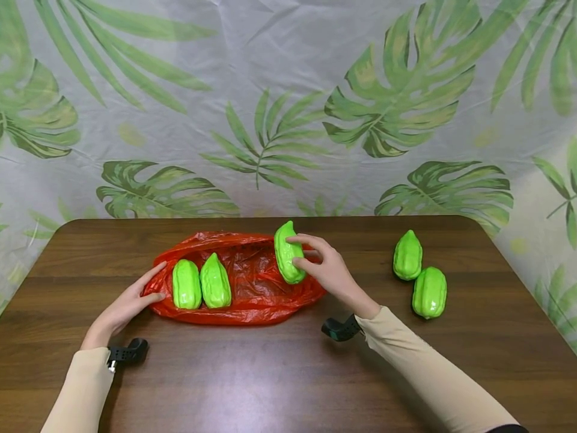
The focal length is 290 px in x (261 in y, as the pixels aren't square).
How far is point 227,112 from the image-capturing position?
1.513 ft

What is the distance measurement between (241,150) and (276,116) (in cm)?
9.4

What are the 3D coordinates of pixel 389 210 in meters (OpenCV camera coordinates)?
(0.239, -0.015, 0.713)

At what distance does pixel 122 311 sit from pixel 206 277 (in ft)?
0.476

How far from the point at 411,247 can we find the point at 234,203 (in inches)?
15.19

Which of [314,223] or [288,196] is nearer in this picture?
[288,196]

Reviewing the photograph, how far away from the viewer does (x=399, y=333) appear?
1.245ft

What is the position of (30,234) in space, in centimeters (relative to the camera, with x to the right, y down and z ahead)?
(-52.7, 4.0, 55.9)

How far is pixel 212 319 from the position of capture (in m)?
0.486

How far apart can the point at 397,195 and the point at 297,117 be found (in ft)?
1.077

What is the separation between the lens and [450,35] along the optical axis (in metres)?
0.407

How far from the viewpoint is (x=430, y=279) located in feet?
1.816

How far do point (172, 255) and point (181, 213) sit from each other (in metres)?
0.154

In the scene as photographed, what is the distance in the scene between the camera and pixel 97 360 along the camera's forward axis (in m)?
0.381

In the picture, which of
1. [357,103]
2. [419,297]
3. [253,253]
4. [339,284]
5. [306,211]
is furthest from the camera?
[306,211]

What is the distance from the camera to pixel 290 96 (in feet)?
1.459

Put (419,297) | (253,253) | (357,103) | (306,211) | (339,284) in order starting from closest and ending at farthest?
(339,284), (357,103), (419,297), (253,253), (306,211)

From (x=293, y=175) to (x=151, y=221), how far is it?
1.190ft

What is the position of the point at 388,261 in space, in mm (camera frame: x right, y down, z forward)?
(208, 104, 621)

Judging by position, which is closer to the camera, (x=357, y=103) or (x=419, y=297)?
(x=357, y=103)

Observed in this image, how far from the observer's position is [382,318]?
39.5cm

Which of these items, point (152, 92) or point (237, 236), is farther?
point (237, 236)

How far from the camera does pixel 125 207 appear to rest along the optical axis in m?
0.633
